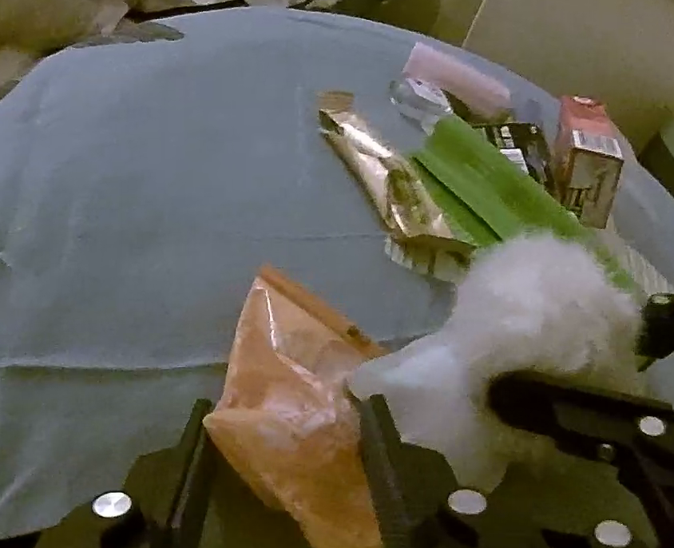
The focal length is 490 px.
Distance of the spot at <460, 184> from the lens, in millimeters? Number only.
216
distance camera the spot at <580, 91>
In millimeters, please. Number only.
705
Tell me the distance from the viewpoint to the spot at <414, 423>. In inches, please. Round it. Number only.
5
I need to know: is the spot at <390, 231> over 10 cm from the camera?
yes
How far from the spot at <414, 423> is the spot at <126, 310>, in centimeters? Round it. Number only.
9
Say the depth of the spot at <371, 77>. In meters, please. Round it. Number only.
0.30
